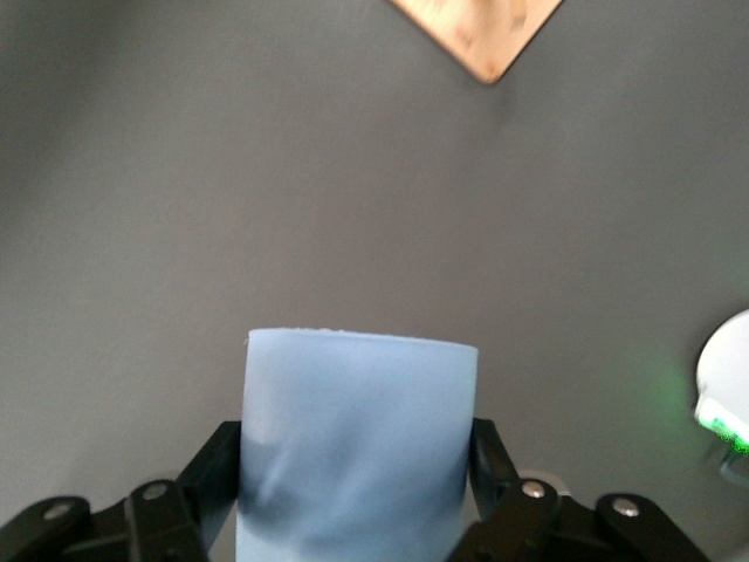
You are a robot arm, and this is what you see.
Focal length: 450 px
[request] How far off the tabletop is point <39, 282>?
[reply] Its height is 0.000 m.
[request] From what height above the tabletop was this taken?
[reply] The camera is at 0.515 m.
